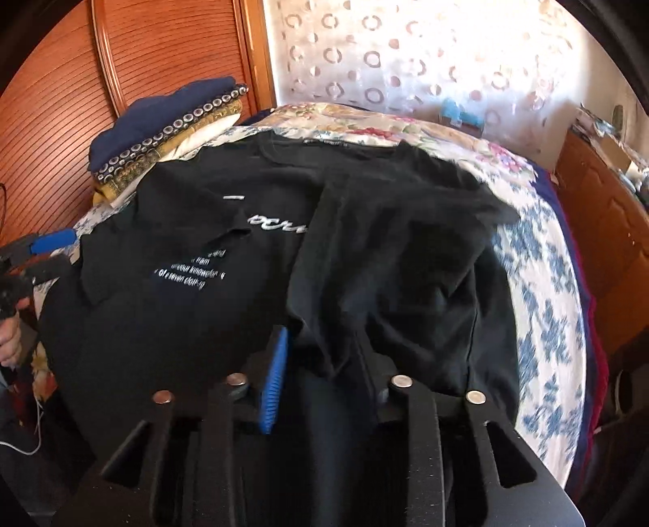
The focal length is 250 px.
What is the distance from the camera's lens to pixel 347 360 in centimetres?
12.9

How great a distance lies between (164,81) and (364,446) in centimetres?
111.6

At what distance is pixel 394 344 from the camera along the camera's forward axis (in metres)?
0.13

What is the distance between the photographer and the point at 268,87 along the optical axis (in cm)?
177.4

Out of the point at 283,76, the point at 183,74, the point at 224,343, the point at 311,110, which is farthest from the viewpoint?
the point at 283,76

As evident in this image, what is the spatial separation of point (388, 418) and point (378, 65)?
2.07 meters

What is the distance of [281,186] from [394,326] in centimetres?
17.5

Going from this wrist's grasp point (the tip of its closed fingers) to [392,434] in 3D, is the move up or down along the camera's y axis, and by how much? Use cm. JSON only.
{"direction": "down", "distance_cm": 1.7}

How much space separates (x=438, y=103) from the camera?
4.563 feet

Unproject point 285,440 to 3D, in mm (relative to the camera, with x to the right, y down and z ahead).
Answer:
(-16, 85, 103)

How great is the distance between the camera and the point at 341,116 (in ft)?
3.58

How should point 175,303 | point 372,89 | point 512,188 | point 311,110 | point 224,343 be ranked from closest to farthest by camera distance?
point 224,343 → point 175,303 → point 512,188 → point 311,110 → point 372,89

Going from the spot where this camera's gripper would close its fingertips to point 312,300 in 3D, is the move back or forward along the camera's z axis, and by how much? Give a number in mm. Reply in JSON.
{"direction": "forward", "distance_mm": 27}

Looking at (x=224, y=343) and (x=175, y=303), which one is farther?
(x=175, y=303)

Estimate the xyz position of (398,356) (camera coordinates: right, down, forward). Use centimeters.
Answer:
(4.5, 4.9, 12.9)

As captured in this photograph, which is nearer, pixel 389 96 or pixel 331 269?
pixel 331 269

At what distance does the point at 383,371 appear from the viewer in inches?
3.35

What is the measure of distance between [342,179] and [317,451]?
21.9cm

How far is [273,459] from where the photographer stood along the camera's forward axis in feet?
0.32

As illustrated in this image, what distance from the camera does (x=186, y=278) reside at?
0.593 feet

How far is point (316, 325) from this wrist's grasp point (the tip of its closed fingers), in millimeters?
16

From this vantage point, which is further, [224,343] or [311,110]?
[311,110]

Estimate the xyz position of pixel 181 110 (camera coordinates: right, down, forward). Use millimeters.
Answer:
(-218, -256, 296)

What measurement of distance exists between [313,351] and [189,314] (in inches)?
3.68

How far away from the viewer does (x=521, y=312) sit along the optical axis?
0.14 meters

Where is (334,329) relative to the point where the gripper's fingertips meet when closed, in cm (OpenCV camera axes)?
(0.8, -0.2, 1.3)

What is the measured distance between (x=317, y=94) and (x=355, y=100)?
34.6cm
